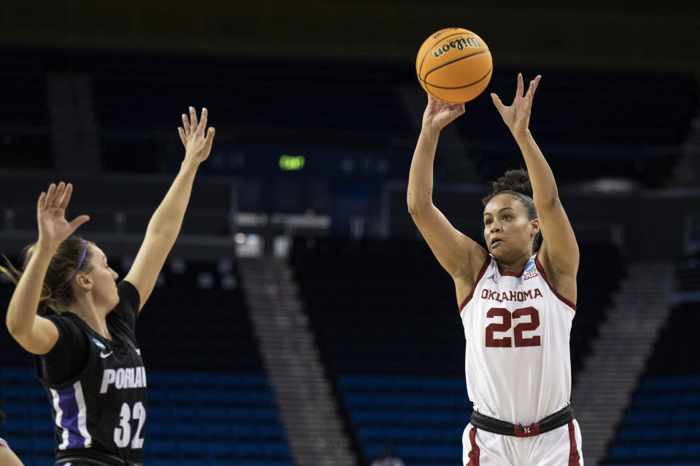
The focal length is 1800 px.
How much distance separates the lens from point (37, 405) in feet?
93.3

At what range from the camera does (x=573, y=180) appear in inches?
1289

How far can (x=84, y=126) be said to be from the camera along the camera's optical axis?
31062mm

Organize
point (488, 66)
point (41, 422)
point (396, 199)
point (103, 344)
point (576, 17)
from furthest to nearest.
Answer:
point (576, 17), point (396, 199), point (41, 422), point (488, 66), point (103, 344)

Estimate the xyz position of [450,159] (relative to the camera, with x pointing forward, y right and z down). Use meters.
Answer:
(31.56, 1.77, -1.30)

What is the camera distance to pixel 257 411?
28.9 meters

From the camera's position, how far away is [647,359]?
32.6 metres

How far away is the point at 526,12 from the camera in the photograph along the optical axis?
41.9 meters

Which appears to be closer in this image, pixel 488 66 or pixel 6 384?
pixel 488 66

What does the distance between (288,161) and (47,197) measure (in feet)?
91.9

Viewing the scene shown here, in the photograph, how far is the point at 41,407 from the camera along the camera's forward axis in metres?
28.4

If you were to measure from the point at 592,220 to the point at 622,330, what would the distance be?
2.46 metres

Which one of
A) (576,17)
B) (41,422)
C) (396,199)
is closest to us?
(41,422)

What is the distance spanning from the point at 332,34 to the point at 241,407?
14.3m

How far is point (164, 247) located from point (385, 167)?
25854mm

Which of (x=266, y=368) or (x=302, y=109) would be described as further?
(x=302, y=109)

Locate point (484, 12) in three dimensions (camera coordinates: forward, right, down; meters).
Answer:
(41.69, 3.12, -5.11)

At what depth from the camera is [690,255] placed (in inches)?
1329

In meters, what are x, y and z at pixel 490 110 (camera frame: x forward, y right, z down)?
(38.97, 3.04, -2.66)

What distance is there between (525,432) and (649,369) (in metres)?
25.4

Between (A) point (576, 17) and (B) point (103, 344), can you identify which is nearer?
(B) point (103, 344)

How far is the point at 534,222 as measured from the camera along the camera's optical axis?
7805 mm

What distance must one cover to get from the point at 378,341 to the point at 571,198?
15.6 ft
